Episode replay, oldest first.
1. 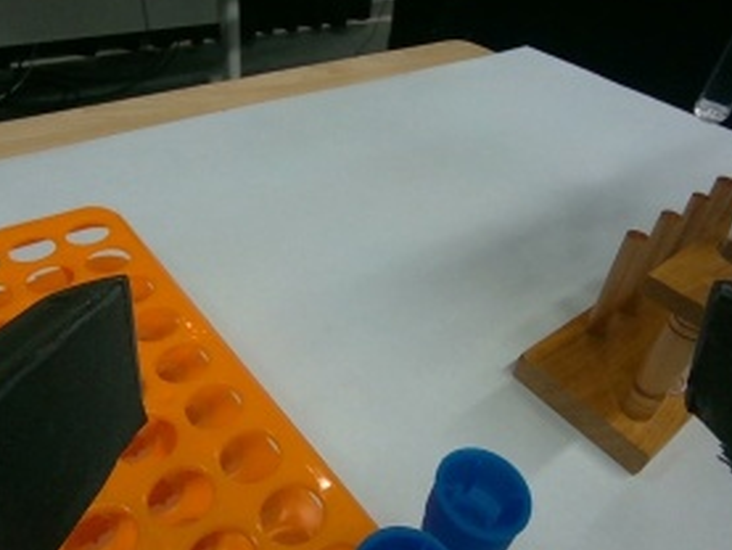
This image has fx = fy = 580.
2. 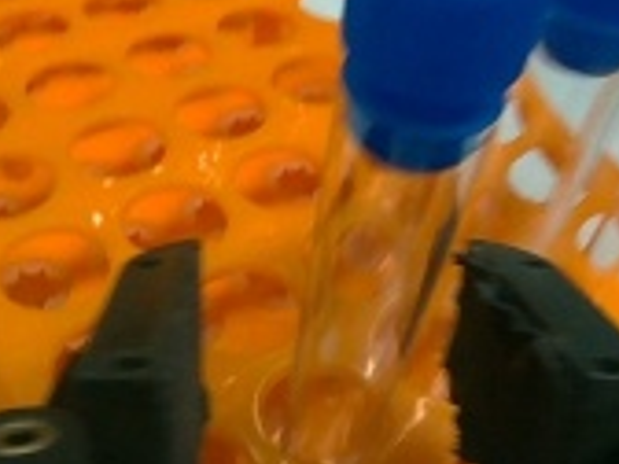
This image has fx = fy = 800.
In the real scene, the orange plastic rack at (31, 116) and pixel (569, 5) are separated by 11.0 centimetres, point to point.
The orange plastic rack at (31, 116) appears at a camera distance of 15.6 centimetres.
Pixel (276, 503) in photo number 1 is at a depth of 16.5 centimetres.
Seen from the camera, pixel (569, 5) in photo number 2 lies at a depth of 8.1 centimetres.
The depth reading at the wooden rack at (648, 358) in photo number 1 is 23.2 centimetres.
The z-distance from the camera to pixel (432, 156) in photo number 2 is 7.1 centimetres.
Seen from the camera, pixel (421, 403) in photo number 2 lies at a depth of 11.2 centimetres.
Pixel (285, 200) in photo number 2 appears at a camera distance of 14.7 centimetres.
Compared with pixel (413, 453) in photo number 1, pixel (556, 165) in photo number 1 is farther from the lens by 21.8 centimetres.
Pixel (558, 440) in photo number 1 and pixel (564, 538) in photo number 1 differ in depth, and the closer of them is pixel (564, 538) in photo number 1.
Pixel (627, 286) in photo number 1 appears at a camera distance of 27.3 centimetres.
